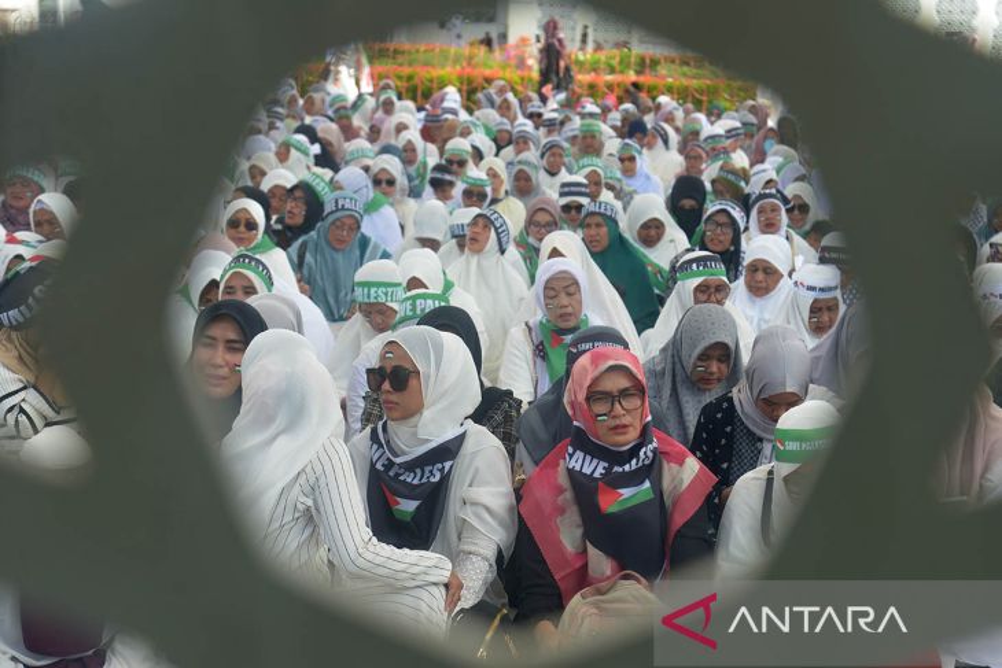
- Could you tell me the width of the palestinian flag scarf seen at (408,490)? Answer in m.
- 0.24 metres
- Could you tell me how long the eyeglasses seen at (611,399) is in the real world? Answer in m.
- 0.14 metres
- Which has the lower depth value, the palestinian flag scarf seen at (408,490) or the white headscarf seen at (277,420)?
- the white headscarf
- Say the depth of the eyeglasses seen at (611,399). Answer in m.
- 4.65 metres
